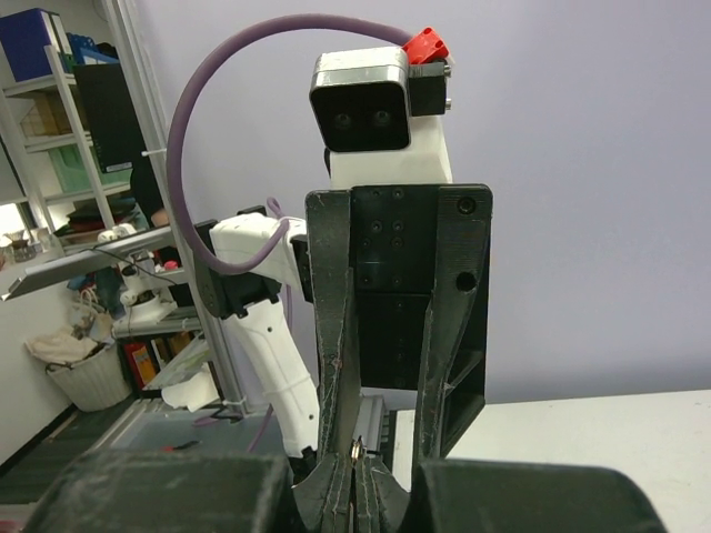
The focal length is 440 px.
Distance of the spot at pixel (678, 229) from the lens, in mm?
~693 millimeters.

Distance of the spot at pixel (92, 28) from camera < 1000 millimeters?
No.

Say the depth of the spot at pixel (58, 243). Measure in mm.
~2668 millimeters.

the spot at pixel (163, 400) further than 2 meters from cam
No.

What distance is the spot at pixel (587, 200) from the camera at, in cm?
~69.6 centimeters.

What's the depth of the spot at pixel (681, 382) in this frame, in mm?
~775 millimeters.

